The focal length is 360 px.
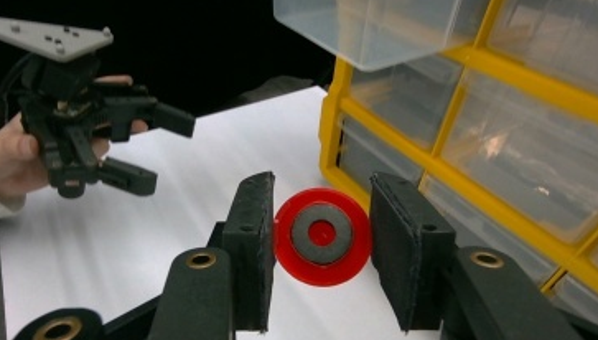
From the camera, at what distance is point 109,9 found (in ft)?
3.857

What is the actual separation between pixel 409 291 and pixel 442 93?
0.247 meters

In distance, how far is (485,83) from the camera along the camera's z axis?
255mm

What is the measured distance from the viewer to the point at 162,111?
1.128 feet

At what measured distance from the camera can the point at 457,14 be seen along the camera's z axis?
22.8cm

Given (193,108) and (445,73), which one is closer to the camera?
(445,73)

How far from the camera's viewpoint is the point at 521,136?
0.247m

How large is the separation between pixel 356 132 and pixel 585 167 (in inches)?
7.76

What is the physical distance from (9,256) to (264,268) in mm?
389

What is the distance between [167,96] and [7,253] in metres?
1.219

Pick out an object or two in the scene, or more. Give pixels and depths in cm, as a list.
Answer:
- red disc (320, 236): 9.7 cm

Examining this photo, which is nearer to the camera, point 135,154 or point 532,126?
point 532,126

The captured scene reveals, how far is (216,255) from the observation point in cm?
6.8

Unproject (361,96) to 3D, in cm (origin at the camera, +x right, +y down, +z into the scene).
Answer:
(6.3, -7.4, 36.6)

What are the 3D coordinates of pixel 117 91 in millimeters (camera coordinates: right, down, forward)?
(-171, -74, 336)

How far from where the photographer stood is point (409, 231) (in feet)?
0.245

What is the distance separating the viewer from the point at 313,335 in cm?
30.2

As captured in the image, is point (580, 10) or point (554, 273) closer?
point (580, 10)
